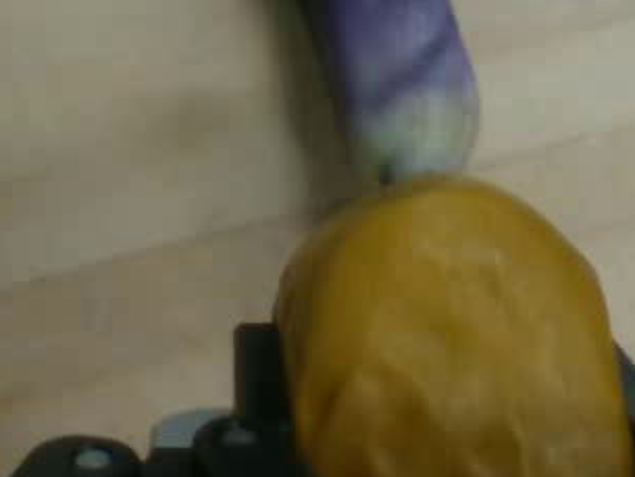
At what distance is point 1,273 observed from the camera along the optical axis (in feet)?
0.87

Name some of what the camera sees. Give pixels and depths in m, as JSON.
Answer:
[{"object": "board", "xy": [132, 186], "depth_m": 0.274}, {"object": "orange fruit", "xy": [459, 371], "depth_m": 0.144}]

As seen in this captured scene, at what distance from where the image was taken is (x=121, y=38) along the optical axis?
0.925 feet

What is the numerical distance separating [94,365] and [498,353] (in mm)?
135

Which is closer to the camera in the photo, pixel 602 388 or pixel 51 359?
pixel 602 388

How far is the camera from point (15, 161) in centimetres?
27.2

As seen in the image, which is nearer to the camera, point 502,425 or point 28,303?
point 502,425

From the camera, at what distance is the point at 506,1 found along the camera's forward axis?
293 mm

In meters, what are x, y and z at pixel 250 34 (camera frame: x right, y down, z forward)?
(-0.015, -0.047, 0.285)

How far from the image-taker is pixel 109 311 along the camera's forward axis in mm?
266

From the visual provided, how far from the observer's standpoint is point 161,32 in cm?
28.3

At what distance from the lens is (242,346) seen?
0.16m

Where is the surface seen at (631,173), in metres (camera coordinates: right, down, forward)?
(0.069, -0.015, 0.286)

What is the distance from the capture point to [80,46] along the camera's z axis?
0.28 m

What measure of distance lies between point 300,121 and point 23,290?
71mm

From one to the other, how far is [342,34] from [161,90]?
47mm

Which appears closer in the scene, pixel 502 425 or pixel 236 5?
pixel 502 425
